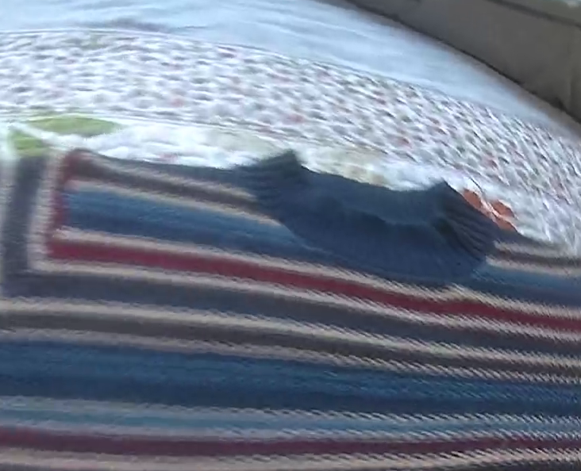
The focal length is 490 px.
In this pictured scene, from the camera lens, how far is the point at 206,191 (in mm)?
296

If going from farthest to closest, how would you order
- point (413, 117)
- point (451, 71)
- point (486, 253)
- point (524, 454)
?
1. point (451, 71)
2. point (413, 117)
3. point (486, 253)
4. point (524, 454)

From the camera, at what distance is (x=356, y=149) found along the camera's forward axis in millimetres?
409

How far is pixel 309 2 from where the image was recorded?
25.46 inches

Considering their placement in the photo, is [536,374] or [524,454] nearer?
[524,454]

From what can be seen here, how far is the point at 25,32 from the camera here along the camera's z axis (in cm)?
41.9

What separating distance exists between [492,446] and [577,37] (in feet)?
2.195

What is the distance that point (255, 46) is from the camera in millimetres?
500

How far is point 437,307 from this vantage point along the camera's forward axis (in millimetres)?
290

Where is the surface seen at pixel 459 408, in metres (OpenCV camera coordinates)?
(0.091, 0.090, 0.238)

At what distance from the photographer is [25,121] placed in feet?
1.049

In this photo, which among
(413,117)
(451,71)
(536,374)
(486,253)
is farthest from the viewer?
(451,71)

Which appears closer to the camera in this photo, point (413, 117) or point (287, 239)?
point (287, 239)

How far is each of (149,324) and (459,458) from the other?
0.166 metres

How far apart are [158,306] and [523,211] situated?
0.353 meters

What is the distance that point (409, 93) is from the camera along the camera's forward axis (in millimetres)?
519

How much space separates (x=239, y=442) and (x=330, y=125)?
30.0 centimetres

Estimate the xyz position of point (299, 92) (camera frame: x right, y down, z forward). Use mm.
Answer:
(7, -137, 448)

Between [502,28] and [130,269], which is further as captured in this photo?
[502,28]

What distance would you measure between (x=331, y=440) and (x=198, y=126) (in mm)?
258

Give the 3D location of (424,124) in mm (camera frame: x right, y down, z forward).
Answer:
(132, -118, 477)

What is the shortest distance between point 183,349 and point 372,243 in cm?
14.8

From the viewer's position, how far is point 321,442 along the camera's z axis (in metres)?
0.202
